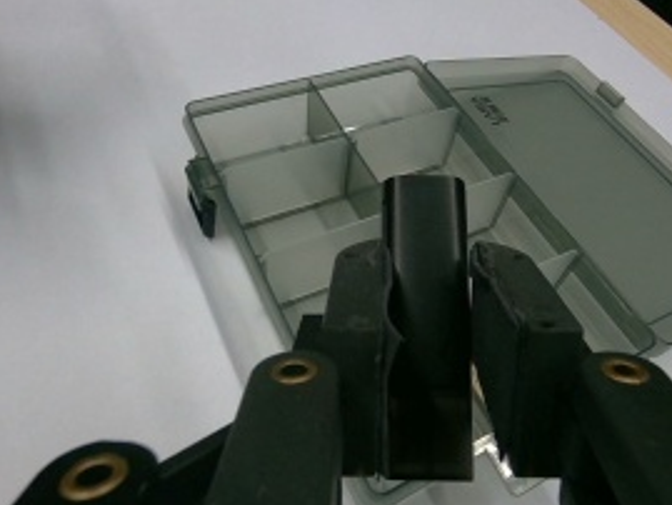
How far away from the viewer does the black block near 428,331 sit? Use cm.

about 9 centimeters

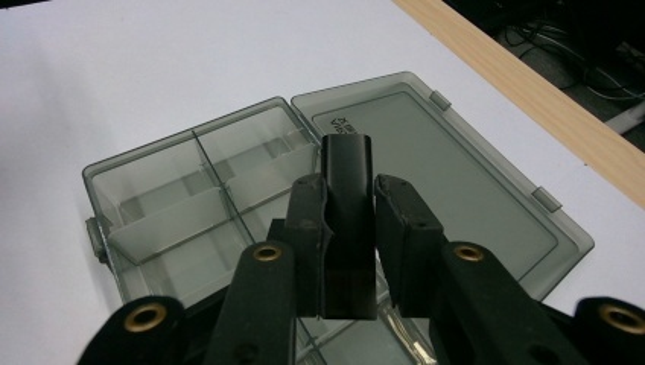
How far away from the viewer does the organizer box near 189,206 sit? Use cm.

about 19 centimeters

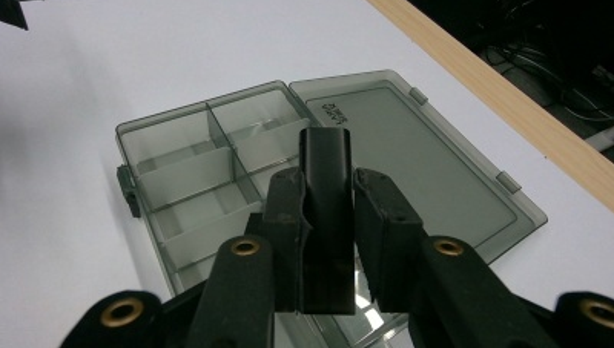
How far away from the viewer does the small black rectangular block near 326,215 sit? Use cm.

about 9 centimeters

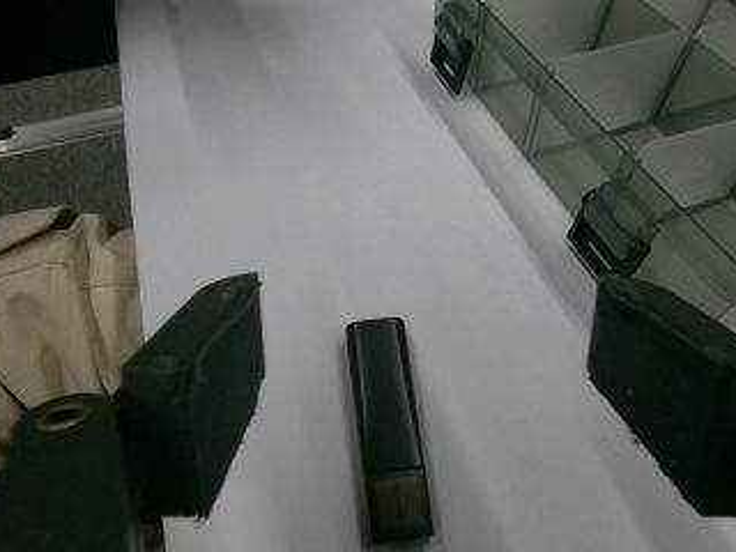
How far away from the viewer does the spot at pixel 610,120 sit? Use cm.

about 21 centimeters

